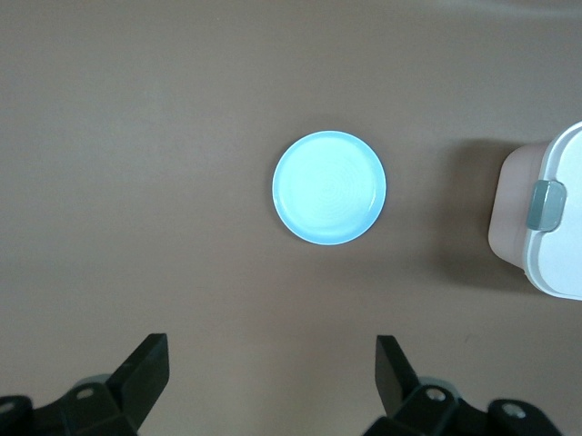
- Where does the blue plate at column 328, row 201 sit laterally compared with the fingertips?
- Right by 6.8 cm
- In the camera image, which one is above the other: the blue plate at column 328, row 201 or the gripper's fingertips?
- The blue plate at column 328, row 201
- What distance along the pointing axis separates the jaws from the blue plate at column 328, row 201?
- 43.5 cm
